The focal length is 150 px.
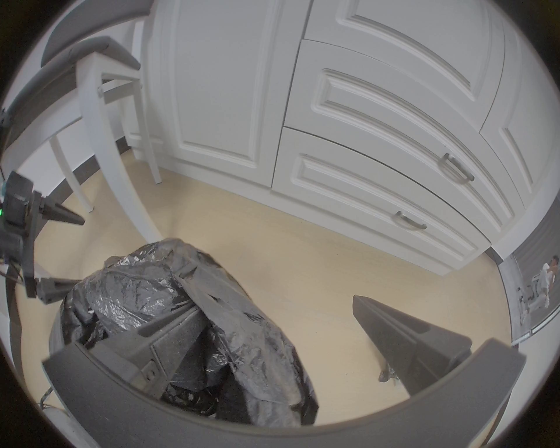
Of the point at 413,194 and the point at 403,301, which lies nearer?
the point at 413,194

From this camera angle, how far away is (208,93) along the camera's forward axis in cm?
27.7

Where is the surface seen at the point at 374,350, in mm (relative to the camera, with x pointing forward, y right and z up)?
(264, 231, -307)

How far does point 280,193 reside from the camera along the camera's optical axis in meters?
0.442

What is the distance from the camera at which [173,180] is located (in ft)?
1.681

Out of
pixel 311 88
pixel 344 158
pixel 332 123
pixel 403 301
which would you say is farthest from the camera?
pixel 403 301

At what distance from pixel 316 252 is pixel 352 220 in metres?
0.140

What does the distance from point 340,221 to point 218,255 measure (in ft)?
1.188

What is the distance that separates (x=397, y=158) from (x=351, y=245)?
0.294 metres

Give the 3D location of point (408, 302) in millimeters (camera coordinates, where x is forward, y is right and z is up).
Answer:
(354, 407, -246)

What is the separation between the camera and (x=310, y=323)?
30.1 cm

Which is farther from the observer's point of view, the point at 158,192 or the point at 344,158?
the point at 158,192

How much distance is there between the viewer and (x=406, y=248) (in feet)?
1.360

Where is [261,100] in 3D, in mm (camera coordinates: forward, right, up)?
(267, -39, 265)

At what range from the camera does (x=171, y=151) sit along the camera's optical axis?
452 mm

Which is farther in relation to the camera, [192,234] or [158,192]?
[158,192]

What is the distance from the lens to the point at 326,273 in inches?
15.23

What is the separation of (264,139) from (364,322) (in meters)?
0.380

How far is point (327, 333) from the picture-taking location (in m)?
0.288

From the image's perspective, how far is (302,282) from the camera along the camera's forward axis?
0.363 metres

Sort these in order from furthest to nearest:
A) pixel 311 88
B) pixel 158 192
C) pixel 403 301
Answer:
pixel 158 192, pixel 403 301, pixel 311 88

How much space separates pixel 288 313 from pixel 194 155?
21.06 inches

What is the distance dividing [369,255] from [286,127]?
446mm
